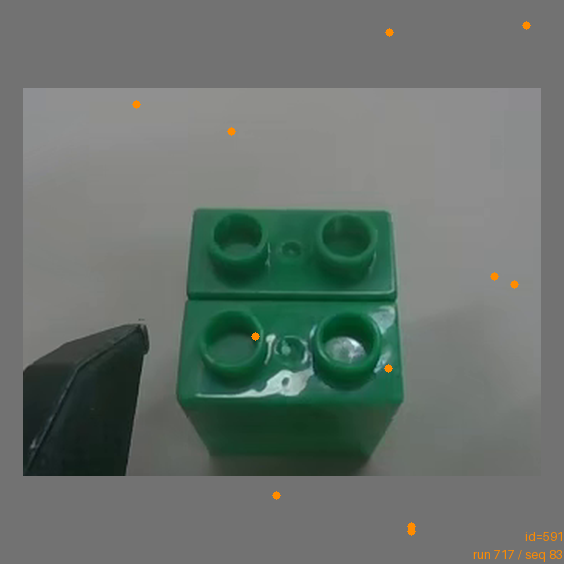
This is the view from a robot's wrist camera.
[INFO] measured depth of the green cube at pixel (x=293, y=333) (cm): 10
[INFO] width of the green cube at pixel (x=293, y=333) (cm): 3
